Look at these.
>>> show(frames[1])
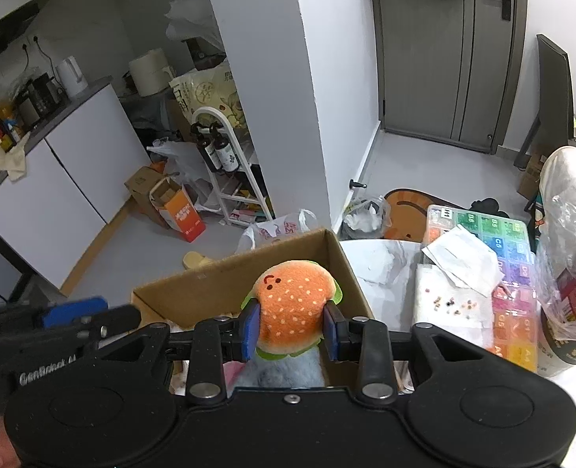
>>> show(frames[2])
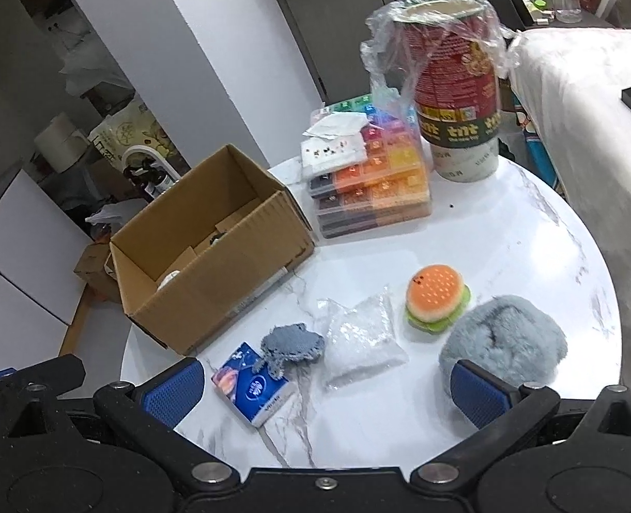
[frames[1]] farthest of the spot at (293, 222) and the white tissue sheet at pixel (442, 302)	The spot at (293, 222).
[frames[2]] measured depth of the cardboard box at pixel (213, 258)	36.2 cm.
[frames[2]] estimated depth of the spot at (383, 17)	33.4 cm.
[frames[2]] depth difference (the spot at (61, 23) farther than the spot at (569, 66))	114.8 cm.
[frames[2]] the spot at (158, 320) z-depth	36.1 cm.
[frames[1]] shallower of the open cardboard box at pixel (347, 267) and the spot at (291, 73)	The open cardboard box at pixel (347, 267).
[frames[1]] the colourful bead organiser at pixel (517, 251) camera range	24.7 cm.
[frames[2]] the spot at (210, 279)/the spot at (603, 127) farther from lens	The spot at (603, 127).
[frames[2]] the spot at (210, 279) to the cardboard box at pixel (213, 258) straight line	2.3 cm.
